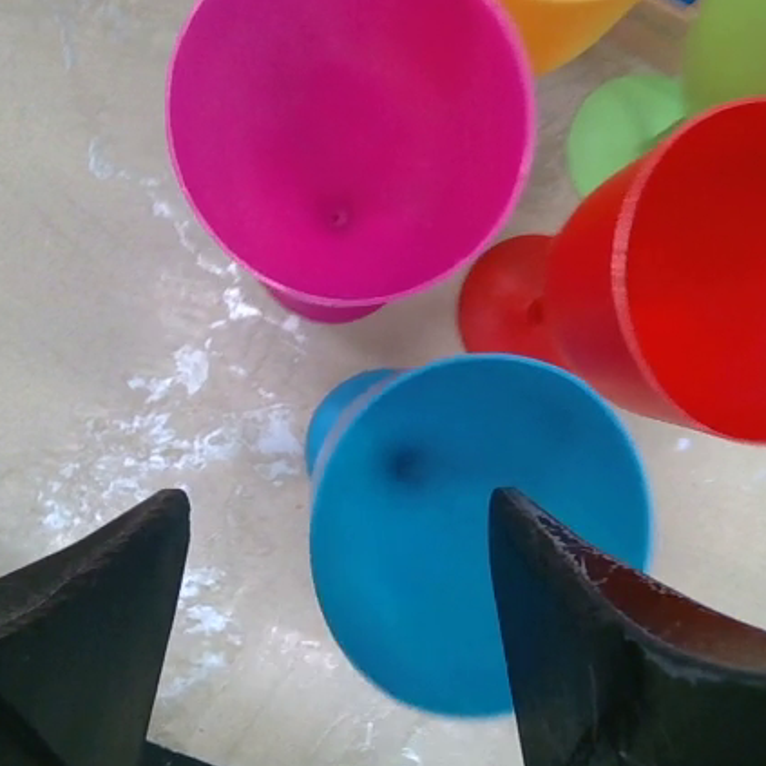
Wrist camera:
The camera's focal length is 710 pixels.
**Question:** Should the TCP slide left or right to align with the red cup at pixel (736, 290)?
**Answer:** right

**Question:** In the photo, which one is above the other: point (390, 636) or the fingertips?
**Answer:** the fingertips

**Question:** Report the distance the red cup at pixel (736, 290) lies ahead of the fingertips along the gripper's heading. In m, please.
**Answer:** 0.091 m

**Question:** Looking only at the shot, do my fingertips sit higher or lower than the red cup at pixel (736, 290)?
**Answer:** lower

